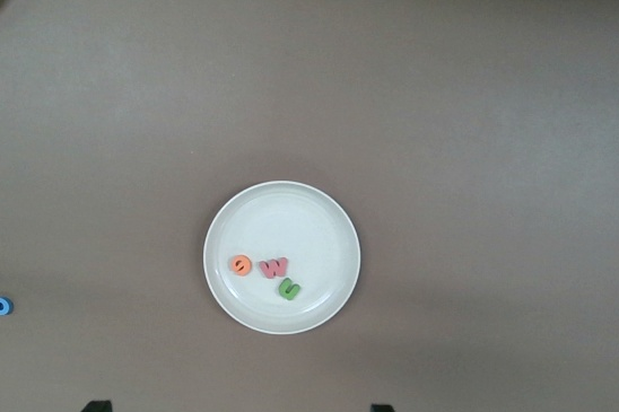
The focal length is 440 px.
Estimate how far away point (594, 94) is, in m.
0.527
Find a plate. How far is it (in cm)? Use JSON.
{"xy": [291, 221], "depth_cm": 56.2}
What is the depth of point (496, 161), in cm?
54.5
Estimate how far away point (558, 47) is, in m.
0.518
